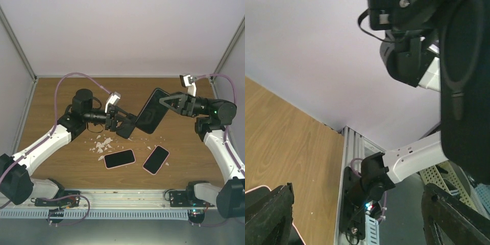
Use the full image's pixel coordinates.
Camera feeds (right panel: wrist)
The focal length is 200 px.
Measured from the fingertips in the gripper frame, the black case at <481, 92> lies 0.059 m right, 0.045 m up and 0.020 m forward.
